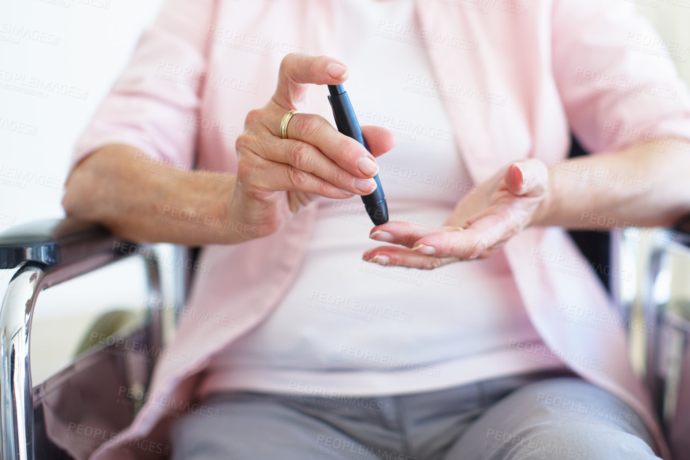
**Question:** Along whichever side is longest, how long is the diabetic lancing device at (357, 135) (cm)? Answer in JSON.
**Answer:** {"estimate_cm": 10.0}

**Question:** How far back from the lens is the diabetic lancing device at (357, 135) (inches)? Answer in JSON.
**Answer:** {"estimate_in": 21.8}

